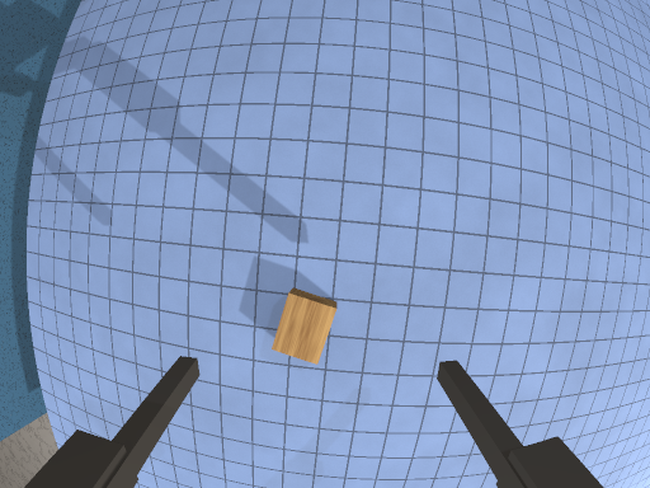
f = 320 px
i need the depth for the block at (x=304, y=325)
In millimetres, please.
About 171 mm
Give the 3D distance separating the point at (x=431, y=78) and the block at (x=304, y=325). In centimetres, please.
About 17.0 cm
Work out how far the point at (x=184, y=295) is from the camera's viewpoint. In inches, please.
About 7.5 in
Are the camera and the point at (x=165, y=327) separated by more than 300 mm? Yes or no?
No
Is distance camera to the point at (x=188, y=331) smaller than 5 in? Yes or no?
No
